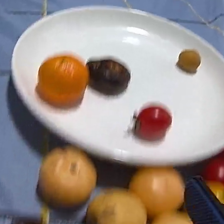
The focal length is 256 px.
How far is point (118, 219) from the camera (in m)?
0.146
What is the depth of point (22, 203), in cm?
18.1
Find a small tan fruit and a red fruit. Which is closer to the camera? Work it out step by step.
Small tan fruit: pixel (188, 61), depth ≈ 29.8 cm
Red fruit: pixel (153, 122), depth ≈ 21.1 cm
Depths: 21.1 < 29.8
Answer: red fruit
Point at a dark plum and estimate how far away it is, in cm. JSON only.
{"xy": [108, 76], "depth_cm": 24.9}
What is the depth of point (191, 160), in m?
0.179
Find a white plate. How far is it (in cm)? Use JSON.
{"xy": [170, 36], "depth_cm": 33.6}
